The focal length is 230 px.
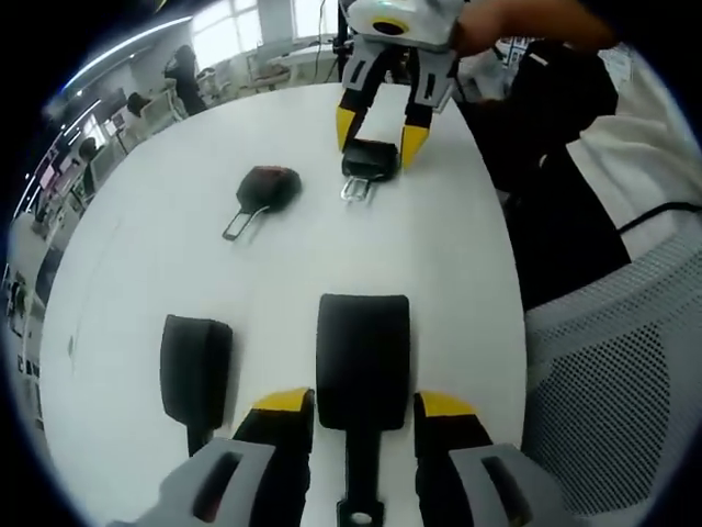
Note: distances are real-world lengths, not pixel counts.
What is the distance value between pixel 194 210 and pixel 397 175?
0.735 ft

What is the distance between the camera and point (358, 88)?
166mm

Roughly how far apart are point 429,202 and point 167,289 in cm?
25.7

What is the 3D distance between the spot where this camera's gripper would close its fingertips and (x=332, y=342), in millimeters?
31

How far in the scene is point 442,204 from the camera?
199 millimetres

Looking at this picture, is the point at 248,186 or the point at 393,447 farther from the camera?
the point at 248,186

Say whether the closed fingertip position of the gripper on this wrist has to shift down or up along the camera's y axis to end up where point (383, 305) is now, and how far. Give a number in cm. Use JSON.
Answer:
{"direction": "up", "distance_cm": 4.4}

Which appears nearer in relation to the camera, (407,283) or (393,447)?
(393,447)

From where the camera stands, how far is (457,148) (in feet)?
0.81

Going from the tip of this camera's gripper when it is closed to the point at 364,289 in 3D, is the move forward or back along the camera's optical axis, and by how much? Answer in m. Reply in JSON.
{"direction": "forward", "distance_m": 0.046}

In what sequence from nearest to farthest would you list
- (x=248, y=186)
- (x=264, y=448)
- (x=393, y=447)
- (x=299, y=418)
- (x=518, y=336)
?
(x=264, y=448)
(x=299, y=418)
(x=393, y=447)
(x=518, y=336)
(x=248, y=186)

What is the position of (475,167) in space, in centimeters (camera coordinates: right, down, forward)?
(14.0, -13.5, 23.1)

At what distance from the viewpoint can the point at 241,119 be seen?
319mm

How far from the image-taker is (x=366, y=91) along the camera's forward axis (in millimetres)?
171

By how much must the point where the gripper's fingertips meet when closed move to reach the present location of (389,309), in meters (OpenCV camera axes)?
(0.013, -0.043, 0.009)

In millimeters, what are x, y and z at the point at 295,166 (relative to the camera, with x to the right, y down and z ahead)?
(-69, -124, 226)

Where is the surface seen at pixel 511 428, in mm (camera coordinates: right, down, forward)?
(107, 105, 112)

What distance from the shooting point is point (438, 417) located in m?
0.08

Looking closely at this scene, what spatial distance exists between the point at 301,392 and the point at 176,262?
0.18 meters

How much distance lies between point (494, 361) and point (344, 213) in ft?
0.54

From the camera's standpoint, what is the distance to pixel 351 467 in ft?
0.33

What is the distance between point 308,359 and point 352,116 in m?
0.21

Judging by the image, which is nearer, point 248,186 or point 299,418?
point 299,418

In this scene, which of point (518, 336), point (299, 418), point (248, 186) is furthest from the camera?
point (248, 186)

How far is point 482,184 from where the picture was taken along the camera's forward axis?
216 mm

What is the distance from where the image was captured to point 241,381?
13.1 cm

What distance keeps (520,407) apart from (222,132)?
53.2 centimetres
